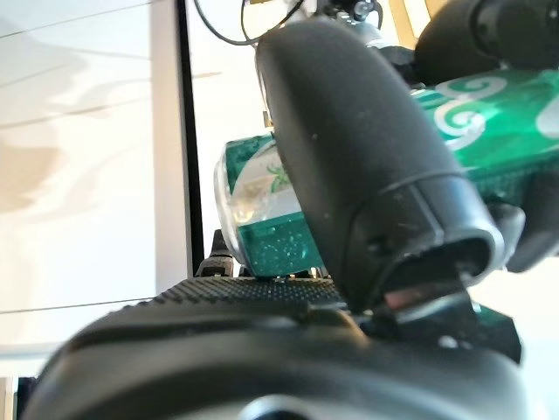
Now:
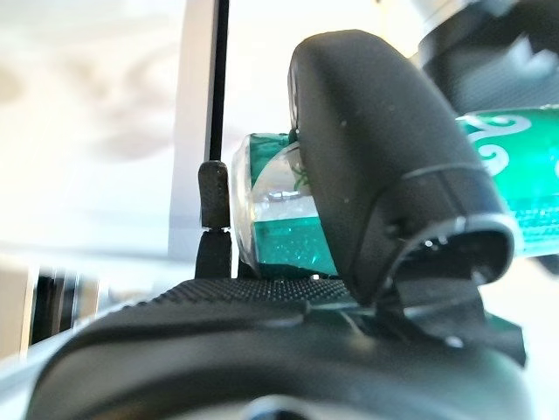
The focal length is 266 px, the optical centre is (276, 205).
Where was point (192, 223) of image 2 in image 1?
hidden
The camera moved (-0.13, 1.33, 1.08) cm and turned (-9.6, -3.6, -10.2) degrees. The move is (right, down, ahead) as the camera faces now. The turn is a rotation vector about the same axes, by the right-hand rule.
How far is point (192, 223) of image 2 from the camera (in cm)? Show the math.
Same point in image 1: hidden, so can't triangulate
Depth ≈ 30.3 cm
